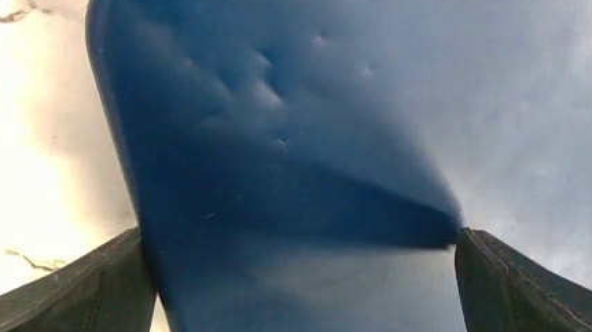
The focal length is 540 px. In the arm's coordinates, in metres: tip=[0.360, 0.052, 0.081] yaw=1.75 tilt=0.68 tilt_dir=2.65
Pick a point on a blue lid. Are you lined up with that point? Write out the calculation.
Blue lid: at (442, 72)
Spot straight below the gripper: (312, 241)
Gap right in the picture ≈ 0.030 m
Gap up in the picture ≈ 0.046 m
Picture right, in the arm's axes = (cos(yaw), sin(yaw)) = (cos(1.75), sin(1.75)) = (-0.178, 0.984)
Picture up, in the arm's axes = (-sin(yaw), cos(yaw)) = (-0.984, -0.178)
Move = gap right × picture right + gap up × picture up = 0.030 × (-0.178, 0.984) + 0.046 × (-0.984, -0.178) = (-0.051, 0.021) m
Goal = tip + move = (0.360, 0.052) + (-0.051, 0.021) = (0.309, 0.073) m
Length of the move = √((-0.051)² + 0.021²) = 0.055 m
Lined up (within 0.02 m)? 0.055 ≥ 0.02, so no
